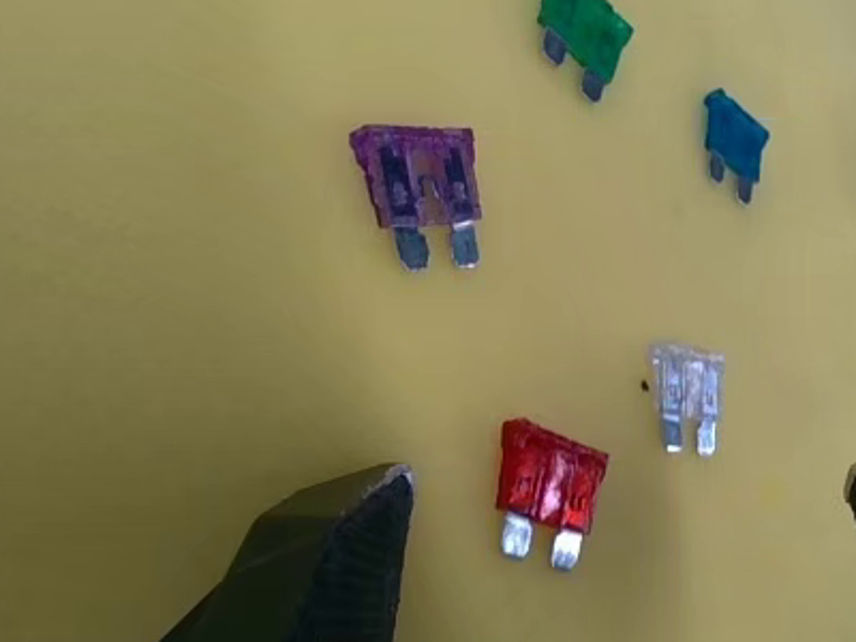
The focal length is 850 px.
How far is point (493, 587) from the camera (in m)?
0.111
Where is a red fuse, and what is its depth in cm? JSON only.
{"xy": [551, 474], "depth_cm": 12.1}
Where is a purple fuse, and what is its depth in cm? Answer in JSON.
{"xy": [418, 167], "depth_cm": 11.5}
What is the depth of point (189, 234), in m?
0.094
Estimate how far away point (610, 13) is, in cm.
15.1
